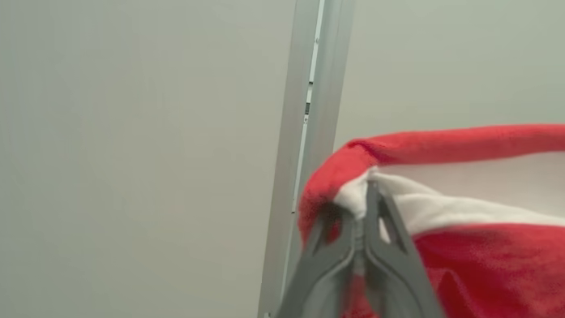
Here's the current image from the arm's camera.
Query: Estimate how far from the lens point [254, 114] is.
a) 0.28 m
b) 0.47 m
Result: b)
Query: How far is point [85, 108] located from point [134, 264]?
a) 0.40 m
b) 0.27 m
c) 0.18 m
Result: c)
Query: For this image, determine the depth of point [393, 105].
a) 0.54 m
b) 0.77 m
Result: a)
Query: Give me the range from the camera to point [85, 108].
a) 0.76 m
b) 0.22 m
c) 1.39 m
d) 0.41 m
Result: d)
Query: What is the depth value of point [134, 264]?
a) 0.46 m
b) 0.21 m
Result: a)
Query: Estimate how far from the lens point [166, 34] is.
a) 0.25 m
b) 0.42 m
Result: b)
Query: I need to know if point [214, 15] is closer than 0.29 m to the camera.
a) Yes
b) No
Result: b)
